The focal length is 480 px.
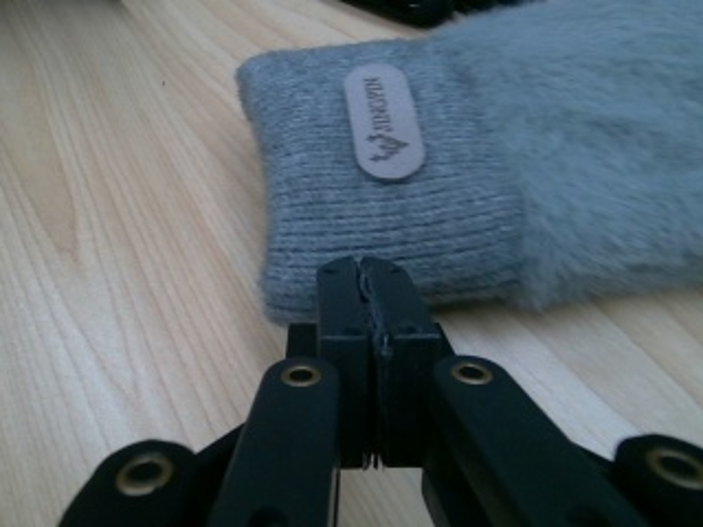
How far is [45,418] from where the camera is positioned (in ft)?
0.37

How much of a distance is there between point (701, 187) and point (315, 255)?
10.2 cm

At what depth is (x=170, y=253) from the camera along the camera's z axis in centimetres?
13.7

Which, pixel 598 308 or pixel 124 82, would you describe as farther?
pixel 124 82

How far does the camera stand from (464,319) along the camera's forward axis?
12.9cm

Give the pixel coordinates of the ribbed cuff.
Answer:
(370, 209)

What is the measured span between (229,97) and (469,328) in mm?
115

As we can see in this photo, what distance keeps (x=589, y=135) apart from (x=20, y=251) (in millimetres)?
167

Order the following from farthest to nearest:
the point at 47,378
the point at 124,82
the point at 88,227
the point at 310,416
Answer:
1. the point at 124,82
2. the point at 88,227
3. the point at 47,378
4. the point at 310,416

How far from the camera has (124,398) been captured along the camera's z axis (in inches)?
4.60

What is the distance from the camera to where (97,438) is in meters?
0.11

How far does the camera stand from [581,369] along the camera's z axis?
0.12 meters

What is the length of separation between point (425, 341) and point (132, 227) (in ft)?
0.35

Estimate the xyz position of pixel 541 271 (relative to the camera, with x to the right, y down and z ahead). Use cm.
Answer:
(4.5, 0.2, 11.7)

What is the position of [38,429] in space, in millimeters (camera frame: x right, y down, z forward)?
(-78, 41, 112)

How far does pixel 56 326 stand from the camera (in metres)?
0.13

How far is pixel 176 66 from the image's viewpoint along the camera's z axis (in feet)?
0.58

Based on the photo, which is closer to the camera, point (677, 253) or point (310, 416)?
point (310, 416)
